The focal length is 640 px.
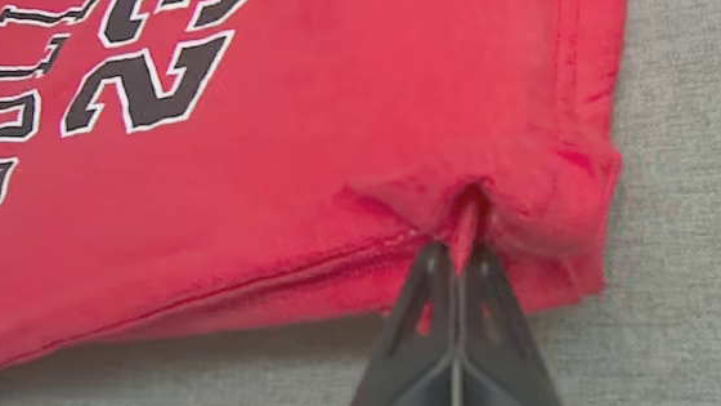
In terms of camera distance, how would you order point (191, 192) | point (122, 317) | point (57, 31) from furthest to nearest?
point (57, 31) > point (191, 192) > point (122, 317)

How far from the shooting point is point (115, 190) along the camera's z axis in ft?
0.74

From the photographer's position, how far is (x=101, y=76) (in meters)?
0.27

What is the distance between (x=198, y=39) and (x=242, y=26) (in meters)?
0.02

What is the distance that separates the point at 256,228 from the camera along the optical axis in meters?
0.18

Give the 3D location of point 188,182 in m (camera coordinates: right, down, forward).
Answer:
(-0.055, -0.007, 0.211)

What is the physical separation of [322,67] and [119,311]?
95 millimetres

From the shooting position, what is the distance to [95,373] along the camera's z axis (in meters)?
0.21

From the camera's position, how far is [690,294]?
133mm

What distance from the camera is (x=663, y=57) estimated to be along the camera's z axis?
0.16 m

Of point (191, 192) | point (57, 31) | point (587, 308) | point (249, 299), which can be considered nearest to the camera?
point (587, 308)

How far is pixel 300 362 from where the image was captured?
0.569ft

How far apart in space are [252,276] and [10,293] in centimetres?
11.1

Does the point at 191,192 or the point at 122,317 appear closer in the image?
the point at 122,317

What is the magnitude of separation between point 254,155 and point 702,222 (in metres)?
0.13

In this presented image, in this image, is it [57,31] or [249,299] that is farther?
[57,31]

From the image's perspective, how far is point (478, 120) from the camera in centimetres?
16.6

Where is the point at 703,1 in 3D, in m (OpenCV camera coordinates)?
(0.092, -0.054, 0.160)

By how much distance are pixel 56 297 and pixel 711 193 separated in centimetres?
19.1

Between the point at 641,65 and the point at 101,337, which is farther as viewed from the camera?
the point at 101,337

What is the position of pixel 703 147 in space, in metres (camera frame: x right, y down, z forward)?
(0.083, -0.013, 0.144)

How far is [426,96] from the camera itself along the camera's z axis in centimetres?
18.0

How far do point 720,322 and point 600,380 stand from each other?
0.094 ft
